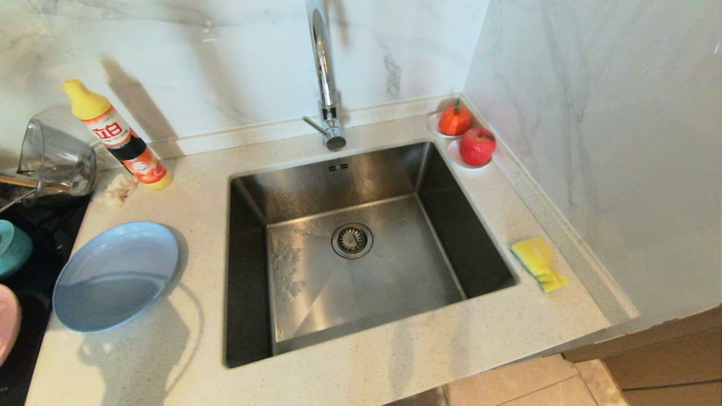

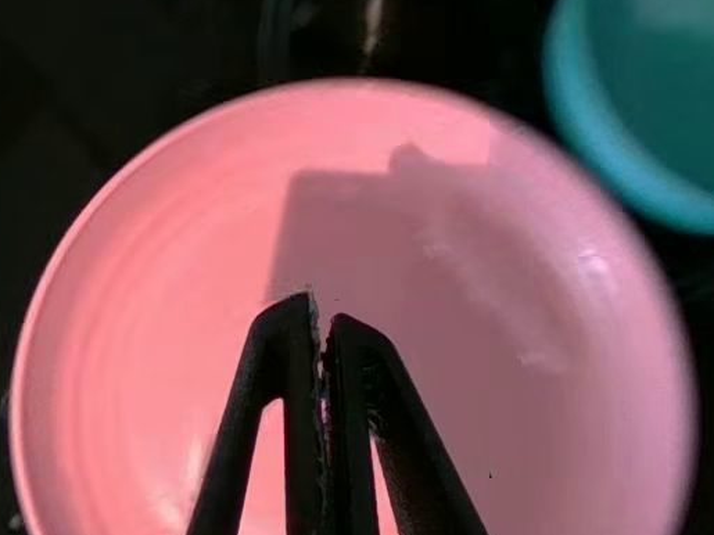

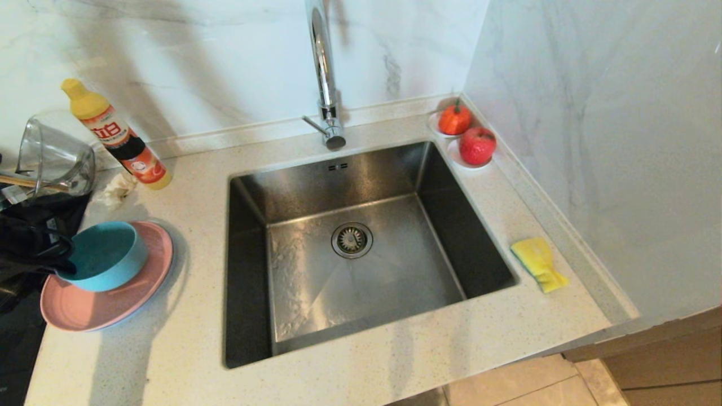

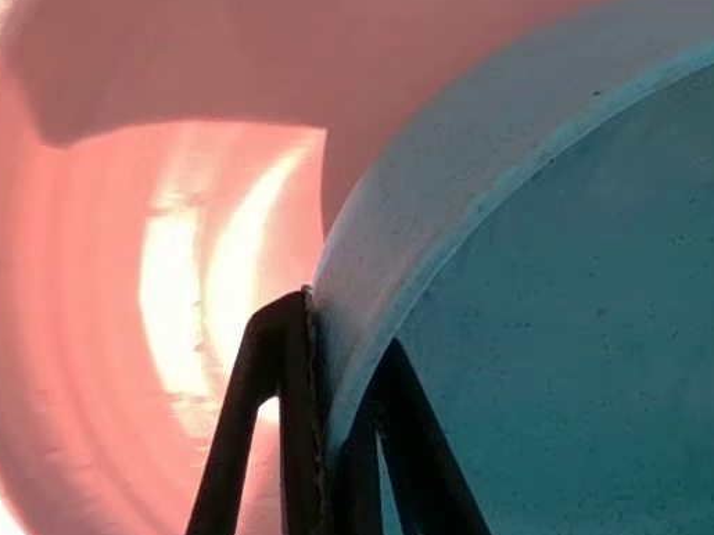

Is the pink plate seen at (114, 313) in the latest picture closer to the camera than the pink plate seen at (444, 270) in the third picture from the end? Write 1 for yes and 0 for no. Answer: 1
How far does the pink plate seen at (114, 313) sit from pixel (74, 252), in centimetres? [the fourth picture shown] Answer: 1.5
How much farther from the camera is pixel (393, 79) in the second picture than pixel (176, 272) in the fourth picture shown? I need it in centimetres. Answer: 13.9
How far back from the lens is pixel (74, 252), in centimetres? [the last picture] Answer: 16.8
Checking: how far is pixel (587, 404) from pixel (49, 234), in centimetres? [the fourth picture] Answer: 10.3
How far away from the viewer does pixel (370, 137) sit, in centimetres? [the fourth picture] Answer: 17.1
